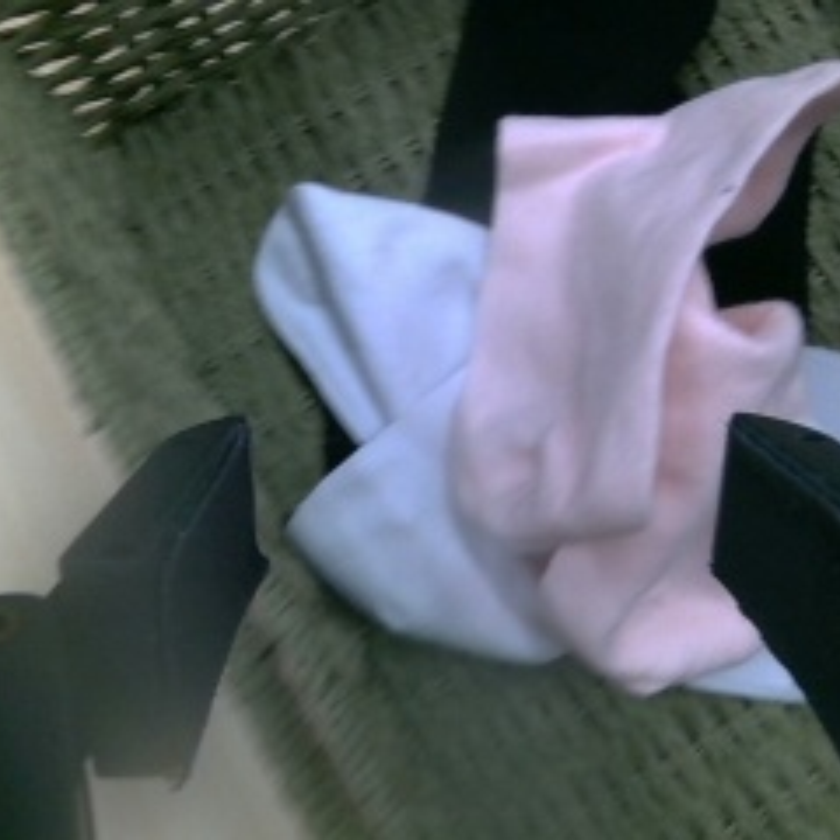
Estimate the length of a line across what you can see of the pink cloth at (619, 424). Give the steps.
Real size ~ 13.9 cm
Edge pixels: (567, 637), (701, 100)
Apparent size = sqrt((701 - 567)**2 + (637 - 100)**2) = 553 px
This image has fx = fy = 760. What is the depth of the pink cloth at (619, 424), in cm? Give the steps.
Depth = focal length * real size / apparent size = 760 * 13.9 / 553 = 19.1 cm
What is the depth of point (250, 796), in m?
0.232
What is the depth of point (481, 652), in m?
0.211
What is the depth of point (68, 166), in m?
0.200
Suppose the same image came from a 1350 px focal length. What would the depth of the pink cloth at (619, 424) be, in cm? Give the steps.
Depth = focal length * real size / apparent size = 1350 * 13.9 / 553 = 33.9 cm
